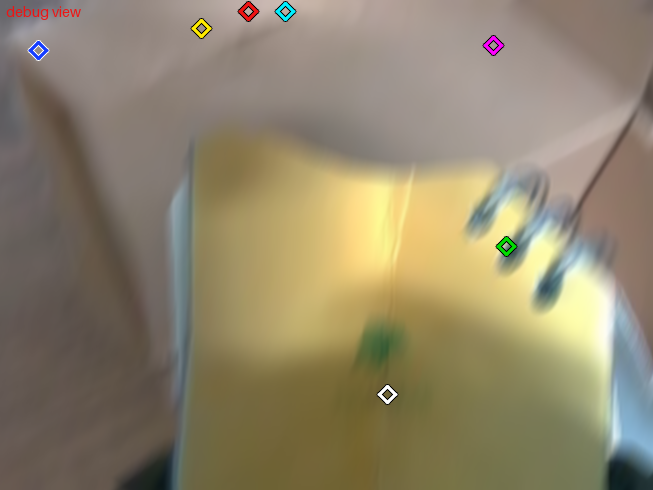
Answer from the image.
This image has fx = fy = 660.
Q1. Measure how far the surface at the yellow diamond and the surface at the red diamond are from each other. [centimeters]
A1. About 2.1 cm apart.

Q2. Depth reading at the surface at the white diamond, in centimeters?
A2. I'd estimate 8.3 cm.

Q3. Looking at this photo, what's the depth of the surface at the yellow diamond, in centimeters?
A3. About 28.5 cm from the camera.

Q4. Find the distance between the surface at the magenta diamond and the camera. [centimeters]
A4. Looks like 26.7 cm.

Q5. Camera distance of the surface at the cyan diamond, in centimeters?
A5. Maybe 29.1 cm.

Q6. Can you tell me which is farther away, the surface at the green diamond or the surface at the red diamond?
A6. I think the surface at the red diamond.

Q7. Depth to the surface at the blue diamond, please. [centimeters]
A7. Roughly 26.5 cm.

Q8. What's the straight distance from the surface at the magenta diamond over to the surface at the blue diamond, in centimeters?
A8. Roughly 18.0 cm.

